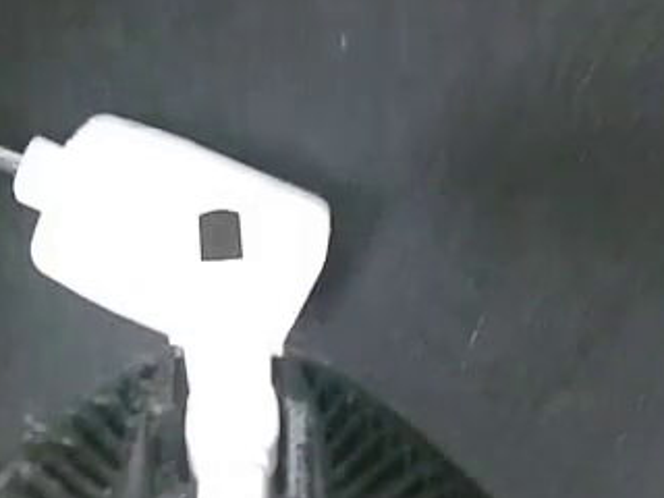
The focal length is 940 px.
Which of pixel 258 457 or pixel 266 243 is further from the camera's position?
pixel 266 243

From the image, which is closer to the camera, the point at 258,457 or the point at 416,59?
the point at 258,457

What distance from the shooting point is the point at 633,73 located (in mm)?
172

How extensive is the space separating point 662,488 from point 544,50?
0.102 meters

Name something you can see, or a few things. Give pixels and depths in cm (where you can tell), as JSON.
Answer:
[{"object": "small dark square", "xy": [223, 235]}, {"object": "white plug", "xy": [235, 490], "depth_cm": 11.5}, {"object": "white socket", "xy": [175, 243], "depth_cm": 16.6}]

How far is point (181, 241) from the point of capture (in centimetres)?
16.6

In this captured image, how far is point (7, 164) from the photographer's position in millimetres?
176

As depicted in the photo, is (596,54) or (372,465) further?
(596,54)

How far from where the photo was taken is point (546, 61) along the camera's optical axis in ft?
0.560

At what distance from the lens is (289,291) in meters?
0.170

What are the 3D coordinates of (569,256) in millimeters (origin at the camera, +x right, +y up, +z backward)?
(46, -1, -186)

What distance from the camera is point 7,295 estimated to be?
189mm

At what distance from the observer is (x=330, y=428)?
0.374 feet

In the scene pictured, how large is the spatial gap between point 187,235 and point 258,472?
0.059 metres

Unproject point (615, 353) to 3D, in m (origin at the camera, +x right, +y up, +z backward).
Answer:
(0.057, -0.021, -0.196)

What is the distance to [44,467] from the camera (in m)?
0.100

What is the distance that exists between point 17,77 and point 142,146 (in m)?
0.027

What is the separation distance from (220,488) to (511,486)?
109mm
